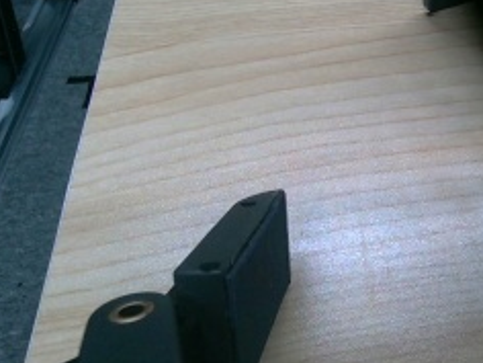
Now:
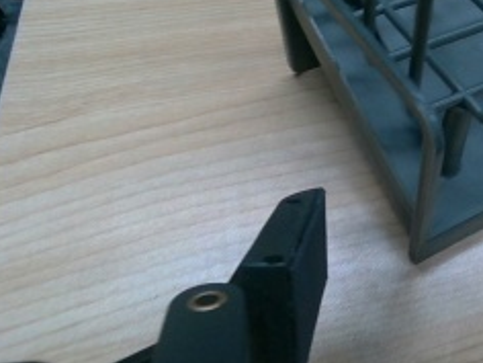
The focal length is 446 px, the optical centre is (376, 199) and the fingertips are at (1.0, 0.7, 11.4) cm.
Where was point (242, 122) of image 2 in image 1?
[370, 59]
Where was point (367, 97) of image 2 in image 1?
out of view
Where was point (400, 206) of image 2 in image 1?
out of view
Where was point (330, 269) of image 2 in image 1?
[482, 231]
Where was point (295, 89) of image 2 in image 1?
[429, 28]
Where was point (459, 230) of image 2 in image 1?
out of view
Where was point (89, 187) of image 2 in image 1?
[204, 117]
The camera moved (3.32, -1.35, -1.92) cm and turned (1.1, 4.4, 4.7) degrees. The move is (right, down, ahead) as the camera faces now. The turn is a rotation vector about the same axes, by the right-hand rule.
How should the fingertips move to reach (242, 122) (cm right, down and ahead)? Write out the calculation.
In image 1: (370, 59)
Lens distortion: small
Without the rotation = (370, 59) rotated by (-1.1, -4.4, -4.7) degrees = (325, 70)
Parallax in x = 325 - 242 = 83 px
Pixels from centre = 325 - 376 = -51 px
Depth = (focal length · move right - pixels from centre · move ahead) / parallax = (446 · 3.32 - (-51) · (-1.92)) / 83 = (1480.72 - 97.92) / 83 = 1382.8 / 83 = 16.7 cm
Right of the camera = (x - centre x) · depth / focal length = (242 - 376) · 16.7 / 446 = -5.0 cm
Down from the camera = (y - centre y) · depth / focal length = (122 - 199) · 16.7 / 446 = -2.9 cm
Offset = (right, down, depth) - fingertips = (-5.0, -2.9, 16.7) - (1.0, 0.7, 11.4) = (-6.0, -3.6, 5.3) cm
Is that point where the fingertips would close? no
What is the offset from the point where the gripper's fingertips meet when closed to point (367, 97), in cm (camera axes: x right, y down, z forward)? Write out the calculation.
In image 1: out of view, so can't triangulate
Depth by eye ≈ 13.4 cm
Right of the camera = (x - centre x) · depth / focal length = (367 - 376) · 13.4 / 446 = -0.3 cm
Down from the camera = (y - centre y) · depth / focal length = (97 - 199) · 13.4 / 446 = -3.1 cm
Offset = (right, down, depth) - fingertips = (-0.3, -3.1, 13.4) - (1.0, 0.7, 11.4) = (-1.3, -3.8, 2.0) cm
Is that point where the fingertips would close? no
